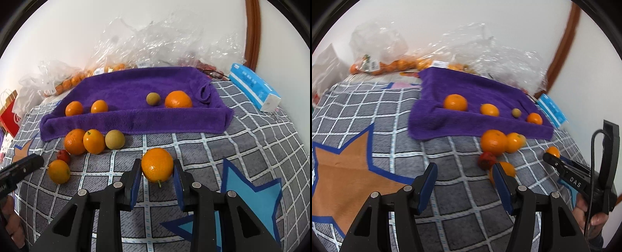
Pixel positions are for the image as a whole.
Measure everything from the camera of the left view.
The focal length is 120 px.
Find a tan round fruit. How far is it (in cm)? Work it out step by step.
Pixel: (115, 139)
Edges: (115, 129), (115, 149)
Apparent size = 149 − 129 = 20 px
Actual size ≈ 2.6 cm
Distance from the camera = focal length × actual size ÷ apparent size = 120 × 2.6 ÷ 20 = 15.6 cm
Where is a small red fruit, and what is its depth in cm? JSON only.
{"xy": [64, 156], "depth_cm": 13.1}
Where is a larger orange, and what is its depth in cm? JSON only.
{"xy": [178, 99], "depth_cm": 16.8}
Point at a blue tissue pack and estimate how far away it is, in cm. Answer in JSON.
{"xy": [254, 87], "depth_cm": 20.2}
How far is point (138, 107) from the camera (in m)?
0.215
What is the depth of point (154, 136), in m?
0.172
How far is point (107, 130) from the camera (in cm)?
16.8
